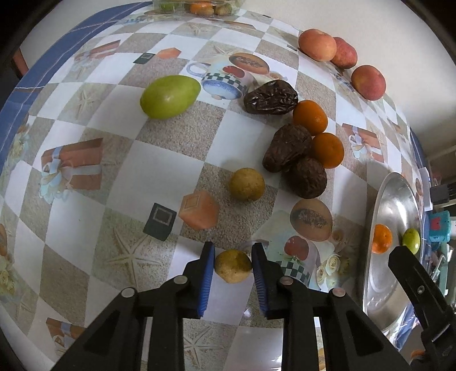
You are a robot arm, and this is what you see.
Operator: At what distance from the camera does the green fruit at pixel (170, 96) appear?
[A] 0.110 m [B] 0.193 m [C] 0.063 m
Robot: [A]
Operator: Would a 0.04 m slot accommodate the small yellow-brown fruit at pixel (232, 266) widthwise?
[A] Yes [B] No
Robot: [A]
